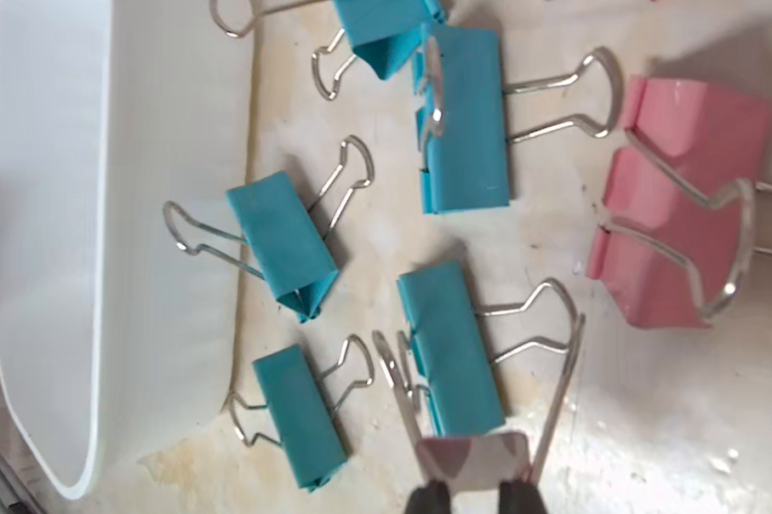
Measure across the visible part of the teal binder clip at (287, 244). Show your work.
Real span ≈ 5.7 cm
Opposite edges: (263, 178), (314, 317)
Span in pixels = √((314 − 263)² + (317 − 178)²) = 148 px
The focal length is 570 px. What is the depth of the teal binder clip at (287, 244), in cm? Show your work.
Distance = focal length × real span / span in pixels = 570 × 5.7 / 148 = 22.0 cm
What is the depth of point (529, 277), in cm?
17.3
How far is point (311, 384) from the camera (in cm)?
23.6
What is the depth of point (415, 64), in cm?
18.6
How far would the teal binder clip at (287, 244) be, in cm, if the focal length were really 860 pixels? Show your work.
Distance = focal length × real span / span in pixels = 860 × 5.7 / 148 = 33.1 cm
